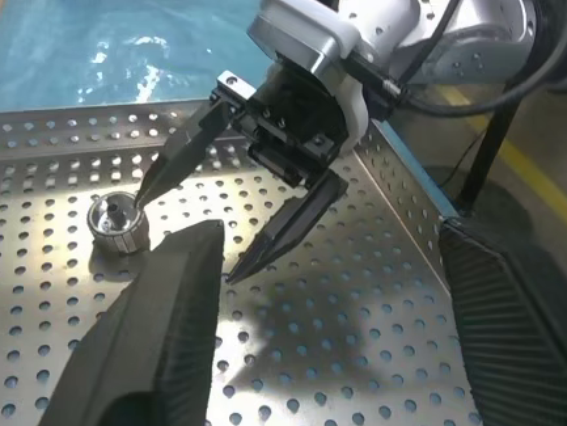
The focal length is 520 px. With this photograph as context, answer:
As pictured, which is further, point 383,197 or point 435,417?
point 383,197

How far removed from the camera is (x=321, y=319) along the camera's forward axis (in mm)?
299

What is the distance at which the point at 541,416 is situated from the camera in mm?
68

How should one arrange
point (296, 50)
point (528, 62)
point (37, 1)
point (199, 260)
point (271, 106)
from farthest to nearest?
point (37, 1)
point (528, 62)
point (271, 106)
point (296, 50)
point (199, 260)

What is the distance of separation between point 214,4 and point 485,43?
1.310 ft

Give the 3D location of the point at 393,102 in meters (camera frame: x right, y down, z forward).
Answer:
(0.051, -0.051, 0.235)

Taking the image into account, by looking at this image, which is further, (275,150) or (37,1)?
(37,1)

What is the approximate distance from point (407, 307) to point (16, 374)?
216 mm

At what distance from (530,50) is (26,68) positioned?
1.375 ft

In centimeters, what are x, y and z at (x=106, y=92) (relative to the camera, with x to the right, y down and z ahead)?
(-15.5, -10.5, 44.2)

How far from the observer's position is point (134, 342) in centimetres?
6.6

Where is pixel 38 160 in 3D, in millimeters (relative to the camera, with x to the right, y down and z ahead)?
(-177, -38, 367)

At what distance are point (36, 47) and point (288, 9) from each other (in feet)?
1.22

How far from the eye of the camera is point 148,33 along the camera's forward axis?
538 mm

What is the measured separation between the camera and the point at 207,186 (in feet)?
1.21

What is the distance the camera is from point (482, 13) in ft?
0.98

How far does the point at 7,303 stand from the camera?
282 mm

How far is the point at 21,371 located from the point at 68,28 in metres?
0.40

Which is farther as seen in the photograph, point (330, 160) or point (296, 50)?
point (330, 160)

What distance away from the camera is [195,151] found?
0.29m

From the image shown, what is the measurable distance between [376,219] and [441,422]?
0.15 meters

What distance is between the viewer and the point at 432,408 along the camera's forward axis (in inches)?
10.40

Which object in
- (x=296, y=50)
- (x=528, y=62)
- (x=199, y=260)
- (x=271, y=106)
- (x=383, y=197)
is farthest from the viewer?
(x=383, y=197)
